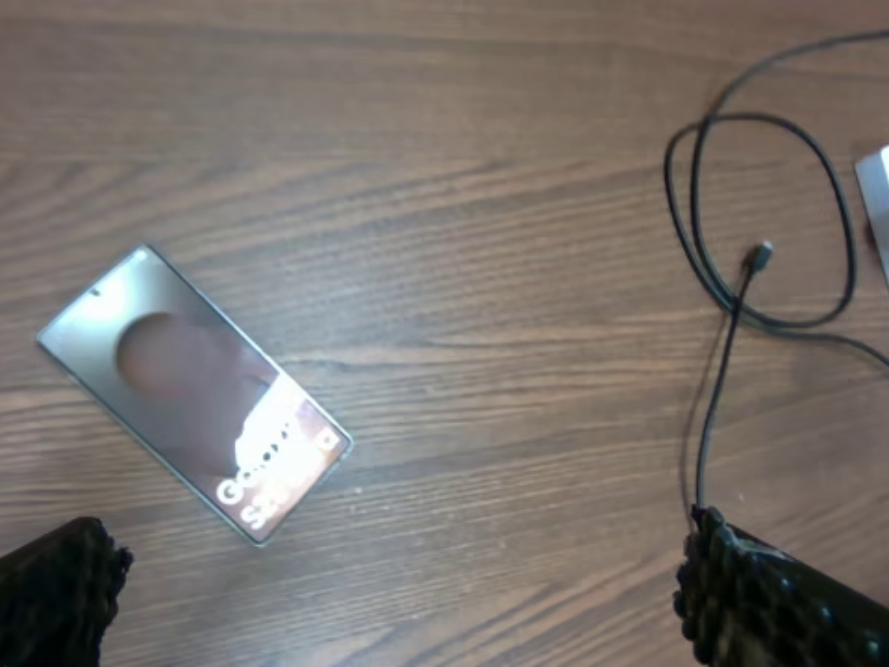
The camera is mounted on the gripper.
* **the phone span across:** 8 centimetres
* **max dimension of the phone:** 16 centimetres
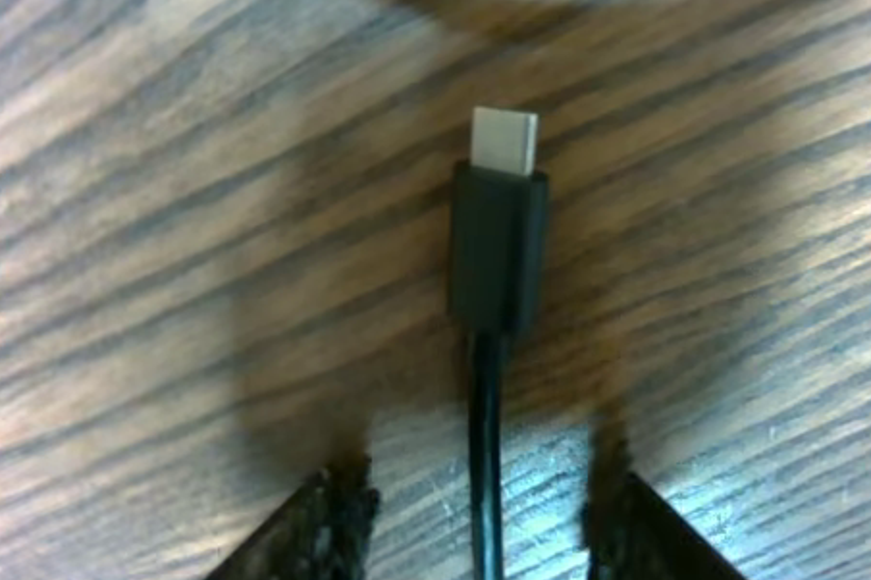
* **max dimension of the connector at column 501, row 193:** 3 centimetres
